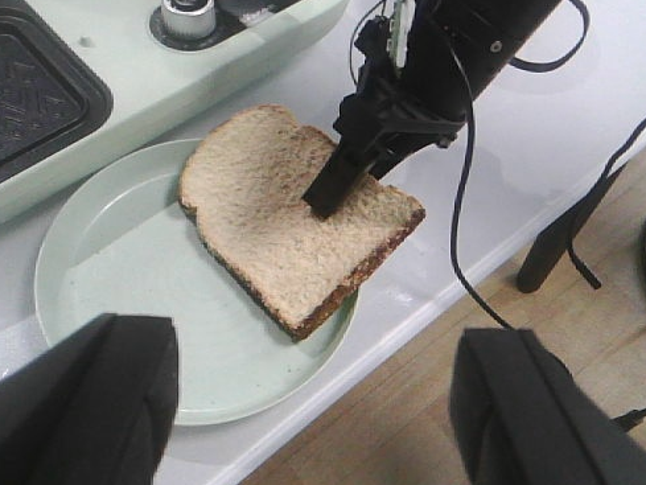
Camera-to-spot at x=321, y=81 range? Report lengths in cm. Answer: ~49.1 centimetres
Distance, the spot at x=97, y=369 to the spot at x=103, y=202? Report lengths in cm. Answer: ~32.2 centimetres
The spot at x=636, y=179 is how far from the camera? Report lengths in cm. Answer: ~154.5 centimetres
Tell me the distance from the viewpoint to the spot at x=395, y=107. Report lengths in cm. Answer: ~32.3 centimetres
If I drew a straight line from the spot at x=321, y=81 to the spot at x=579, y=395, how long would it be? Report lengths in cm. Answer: ~42.5 centimetres
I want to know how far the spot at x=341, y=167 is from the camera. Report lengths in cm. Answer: ~35.9 centimetres
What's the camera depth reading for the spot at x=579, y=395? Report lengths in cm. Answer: ~9.3 centimetres
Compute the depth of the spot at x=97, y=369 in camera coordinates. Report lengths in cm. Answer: ~9.6 centimetres
